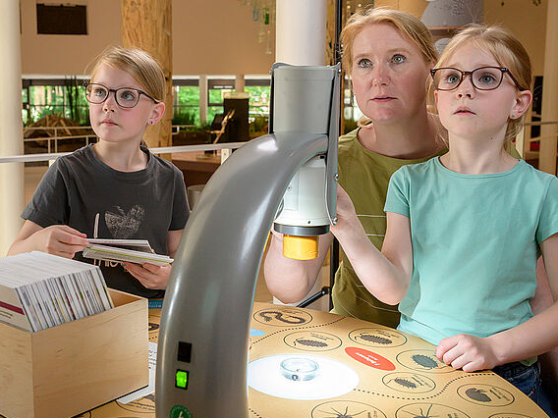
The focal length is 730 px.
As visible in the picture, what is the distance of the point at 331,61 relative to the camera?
4.30 m

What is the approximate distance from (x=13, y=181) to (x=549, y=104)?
7.18 metres

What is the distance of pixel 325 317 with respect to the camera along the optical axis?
5.00 ft

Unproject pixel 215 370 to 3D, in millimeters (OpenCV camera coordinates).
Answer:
(-71, 180, 809)

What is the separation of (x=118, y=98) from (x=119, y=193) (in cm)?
25

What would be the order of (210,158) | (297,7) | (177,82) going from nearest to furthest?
(297,7)
(210,158)
(177,82)

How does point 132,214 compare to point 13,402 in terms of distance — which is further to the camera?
point 132,214

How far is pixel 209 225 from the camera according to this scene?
813 mm

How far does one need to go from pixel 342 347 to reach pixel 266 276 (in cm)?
26

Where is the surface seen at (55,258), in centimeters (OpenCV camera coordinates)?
(-35, 8, 111)

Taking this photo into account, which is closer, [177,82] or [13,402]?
[13,402]

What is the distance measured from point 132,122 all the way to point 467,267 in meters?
0.88

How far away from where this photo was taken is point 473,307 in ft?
4.61

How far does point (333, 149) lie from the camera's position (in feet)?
3.27

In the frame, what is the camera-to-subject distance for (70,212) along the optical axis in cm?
184

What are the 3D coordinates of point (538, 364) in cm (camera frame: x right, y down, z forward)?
(51, 31, 148)

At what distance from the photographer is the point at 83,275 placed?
1030 mm

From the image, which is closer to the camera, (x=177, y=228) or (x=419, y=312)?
(x=419, y=312)

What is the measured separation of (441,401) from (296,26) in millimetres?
1779

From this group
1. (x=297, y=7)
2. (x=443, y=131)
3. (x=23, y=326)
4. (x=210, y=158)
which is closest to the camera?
(x=23, y=326)

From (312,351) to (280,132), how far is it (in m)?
0.51

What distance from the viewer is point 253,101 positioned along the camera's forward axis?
14486 millimetres

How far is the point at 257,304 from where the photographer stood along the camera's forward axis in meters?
1.58
